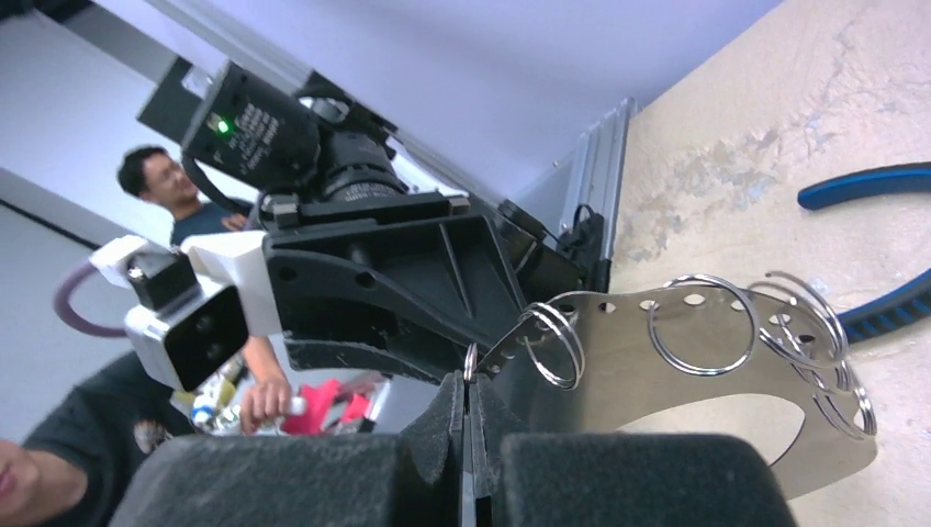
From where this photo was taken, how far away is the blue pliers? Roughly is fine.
Estimated at 228 mm.
